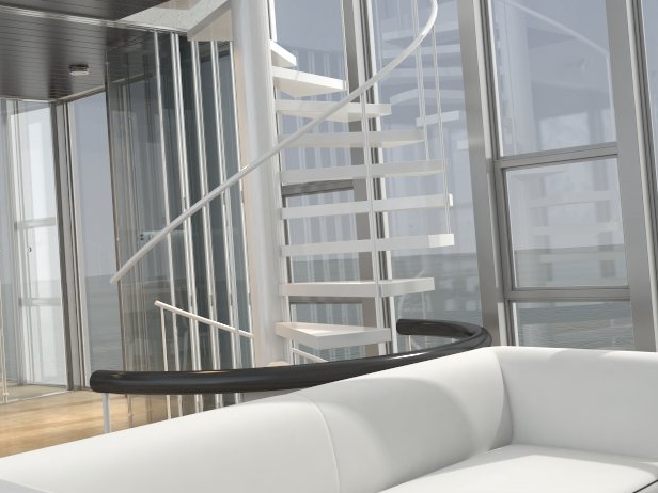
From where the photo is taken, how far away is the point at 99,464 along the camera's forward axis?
96.3 inches

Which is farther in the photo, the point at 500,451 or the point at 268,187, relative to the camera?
the point at 268,187

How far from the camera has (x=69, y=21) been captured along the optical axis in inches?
229

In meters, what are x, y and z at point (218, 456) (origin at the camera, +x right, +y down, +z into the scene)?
(-0.31, 0.60, 2.70)

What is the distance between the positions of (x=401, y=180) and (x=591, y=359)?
8.75ft

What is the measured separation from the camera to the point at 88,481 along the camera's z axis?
240 centimetres

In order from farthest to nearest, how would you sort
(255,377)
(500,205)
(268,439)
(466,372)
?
1. (500,205)
2. (255,377)
3. (466,372)
4. (268,439)

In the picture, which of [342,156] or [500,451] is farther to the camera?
[342,156]

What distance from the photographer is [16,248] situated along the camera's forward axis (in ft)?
27.2

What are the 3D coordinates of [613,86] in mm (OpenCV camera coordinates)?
(1484, -836, 4999)

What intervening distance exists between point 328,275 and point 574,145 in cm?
202

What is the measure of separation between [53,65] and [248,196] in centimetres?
291

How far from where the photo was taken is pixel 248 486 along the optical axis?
275 cm

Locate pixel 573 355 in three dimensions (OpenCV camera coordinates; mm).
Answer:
(934, 418, 3705)

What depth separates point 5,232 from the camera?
8.19 m

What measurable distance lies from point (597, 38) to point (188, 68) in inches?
107

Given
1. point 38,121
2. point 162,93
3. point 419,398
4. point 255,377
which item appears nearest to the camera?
point 419,398

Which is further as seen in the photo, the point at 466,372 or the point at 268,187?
the point at 268,187

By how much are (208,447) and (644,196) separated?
10.2ft

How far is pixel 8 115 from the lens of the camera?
8.26 metres

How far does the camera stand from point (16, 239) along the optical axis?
8276 millimetres

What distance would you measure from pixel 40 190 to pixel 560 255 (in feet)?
16.5

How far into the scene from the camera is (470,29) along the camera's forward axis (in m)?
5.57
